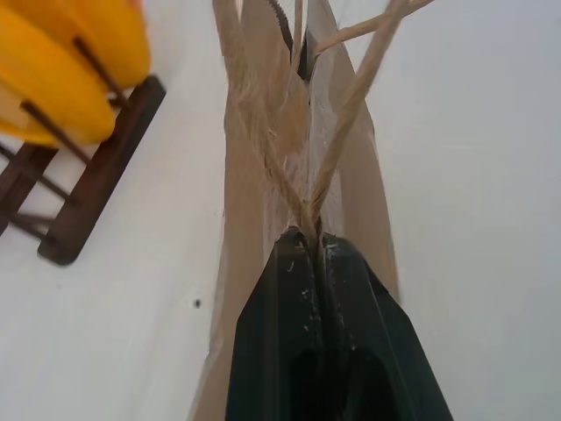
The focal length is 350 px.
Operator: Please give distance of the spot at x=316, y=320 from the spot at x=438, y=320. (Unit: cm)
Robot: 16.9
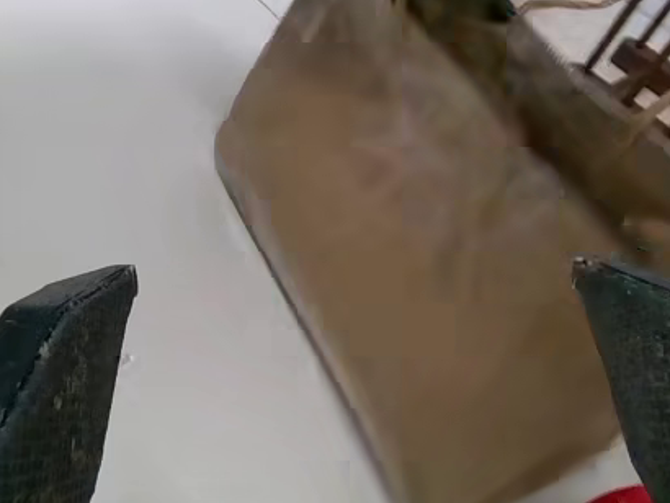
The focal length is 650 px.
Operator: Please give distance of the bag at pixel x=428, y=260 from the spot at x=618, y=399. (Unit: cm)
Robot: 13.3
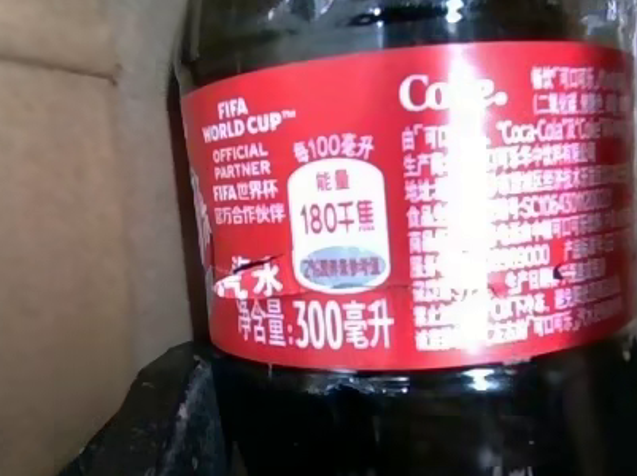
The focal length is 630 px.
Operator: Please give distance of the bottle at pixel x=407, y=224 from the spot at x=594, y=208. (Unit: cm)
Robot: 2.4
